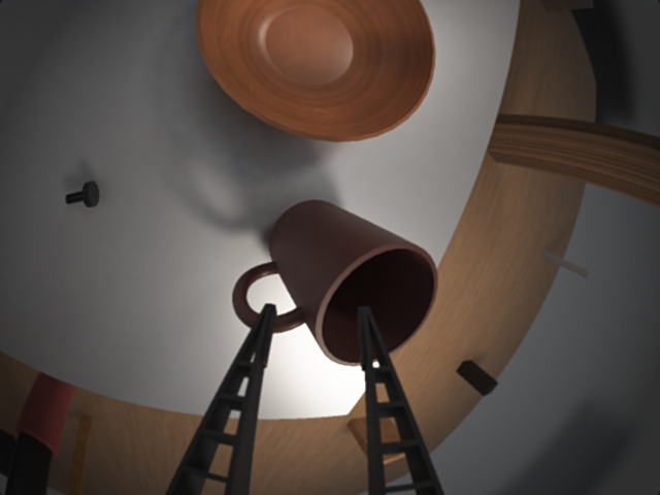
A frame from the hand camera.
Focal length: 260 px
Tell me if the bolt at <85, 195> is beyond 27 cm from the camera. nope
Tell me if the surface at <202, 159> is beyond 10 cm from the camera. yep
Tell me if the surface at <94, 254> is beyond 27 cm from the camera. nope
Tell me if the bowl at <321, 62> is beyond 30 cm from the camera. nope
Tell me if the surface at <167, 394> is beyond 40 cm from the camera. nope
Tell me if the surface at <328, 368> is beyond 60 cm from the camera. nope
